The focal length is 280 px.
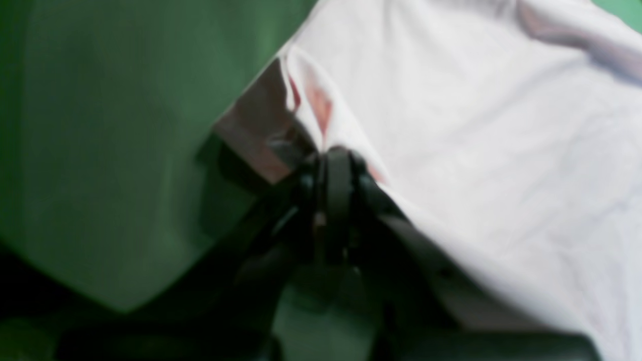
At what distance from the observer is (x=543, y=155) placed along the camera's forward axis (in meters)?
0.246

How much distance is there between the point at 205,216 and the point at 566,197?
1.025 feet

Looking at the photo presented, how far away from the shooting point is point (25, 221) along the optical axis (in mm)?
157

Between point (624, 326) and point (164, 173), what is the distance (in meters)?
0.433

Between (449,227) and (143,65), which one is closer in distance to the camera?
(143,65)

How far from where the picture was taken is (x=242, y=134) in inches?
6.51

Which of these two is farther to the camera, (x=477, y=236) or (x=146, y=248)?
(x=477, y=236)

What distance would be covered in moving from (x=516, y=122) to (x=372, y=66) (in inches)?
5.60

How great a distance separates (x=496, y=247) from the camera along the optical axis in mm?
227

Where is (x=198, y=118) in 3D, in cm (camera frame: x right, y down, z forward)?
(-8.0, -4.0, 18.2)

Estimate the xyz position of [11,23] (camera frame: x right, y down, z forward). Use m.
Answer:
(-0.178, -0.091, 0.158)

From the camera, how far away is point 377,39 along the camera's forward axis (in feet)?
0.705

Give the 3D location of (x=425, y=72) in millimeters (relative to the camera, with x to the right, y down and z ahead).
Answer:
(85, -88, 223)

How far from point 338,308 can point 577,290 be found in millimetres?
235

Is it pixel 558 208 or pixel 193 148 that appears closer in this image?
pixel 193 148

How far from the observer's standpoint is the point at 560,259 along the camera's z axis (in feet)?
0.803

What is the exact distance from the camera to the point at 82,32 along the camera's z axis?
167 mm

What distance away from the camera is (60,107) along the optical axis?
163 mm

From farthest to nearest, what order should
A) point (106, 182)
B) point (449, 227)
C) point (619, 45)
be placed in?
point (619, 45), point (449, 227), point (106, 182)

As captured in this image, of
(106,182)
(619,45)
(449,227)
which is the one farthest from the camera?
(619,45)

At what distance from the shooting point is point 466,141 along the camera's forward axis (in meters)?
0.227

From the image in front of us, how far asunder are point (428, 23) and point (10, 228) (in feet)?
1.038

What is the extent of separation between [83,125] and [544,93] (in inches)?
14.24
